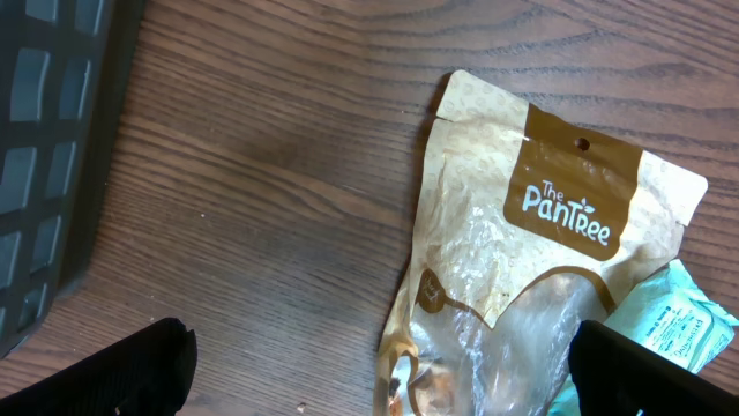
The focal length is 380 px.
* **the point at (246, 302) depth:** 23 centimeters
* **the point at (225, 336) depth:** 24 centimeters
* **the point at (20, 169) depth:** 14 centimeters
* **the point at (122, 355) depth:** 7 centimeters
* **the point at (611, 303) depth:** 19 centimeters
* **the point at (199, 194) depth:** 22 centimeters
